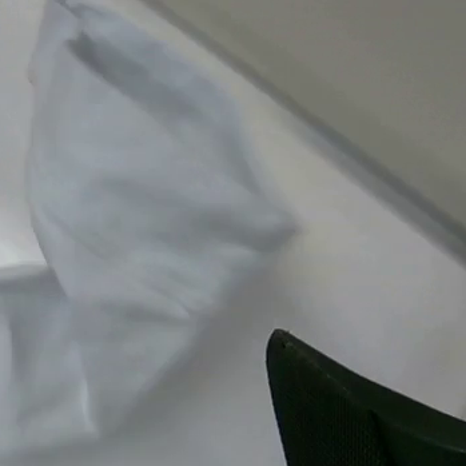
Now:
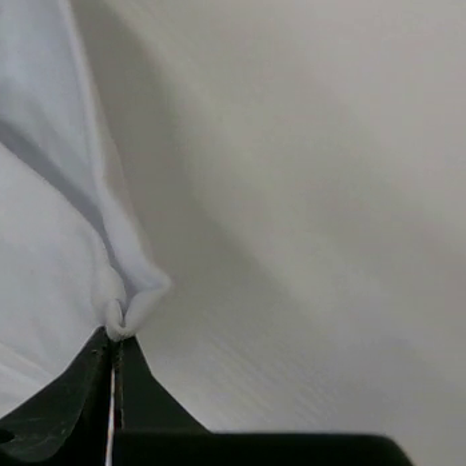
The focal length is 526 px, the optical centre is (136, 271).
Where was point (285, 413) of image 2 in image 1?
[220, 397]
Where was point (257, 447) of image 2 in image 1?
on the gripper
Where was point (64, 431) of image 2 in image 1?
on the gripper
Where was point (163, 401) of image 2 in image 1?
on the gripper
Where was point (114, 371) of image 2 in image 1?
on the gripper
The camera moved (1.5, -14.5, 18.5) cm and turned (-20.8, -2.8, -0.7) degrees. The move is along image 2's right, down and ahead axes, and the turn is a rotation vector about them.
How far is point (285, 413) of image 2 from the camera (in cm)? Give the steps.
Same point in image 1: (220, 397)
Lens distortion: small
Without the rotation = (220, 397) rotated by (20.8, 2.8, 0.7) degrees = (245, 205)
Disparity in y = 205 - 413 = -208 px
Pixels from centre = 205 - 271 = -66 px
Depth = (focal length × move down - pixels from centre × move ahead) / disparity = (526 × (-14.5) - (-66) × 18.5) / (-208) = (-7627 - (-1221)) / (-208) = -6406 / (-208) = 30.8 cm
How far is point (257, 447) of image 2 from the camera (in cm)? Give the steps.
Same point in image 1: it moves with the camera, so can't triangulate
Depth by eye ≈ 3.3 cm
